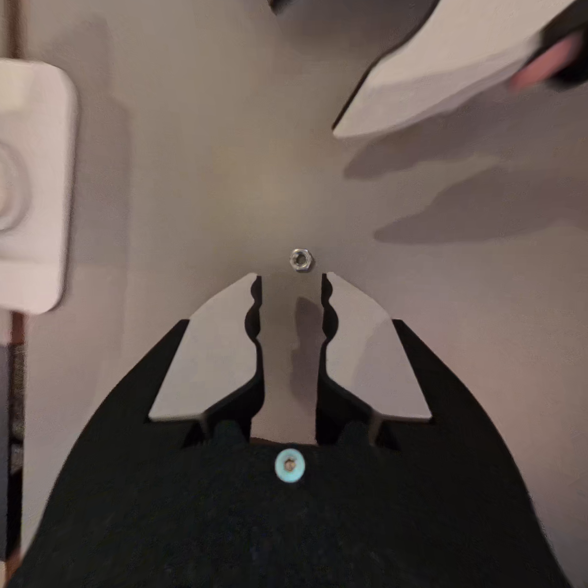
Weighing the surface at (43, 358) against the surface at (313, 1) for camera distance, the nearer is the surface at (313, 1).
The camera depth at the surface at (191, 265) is 21.5 centimeters.
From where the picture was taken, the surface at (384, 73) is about 7.5 centimeters away.
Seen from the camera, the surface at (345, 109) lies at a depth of 8.6 centimeters.
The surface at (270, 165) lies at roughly 19.6 centimeters from the camera.
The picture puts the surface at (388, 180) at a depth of 18.3 centimeters.
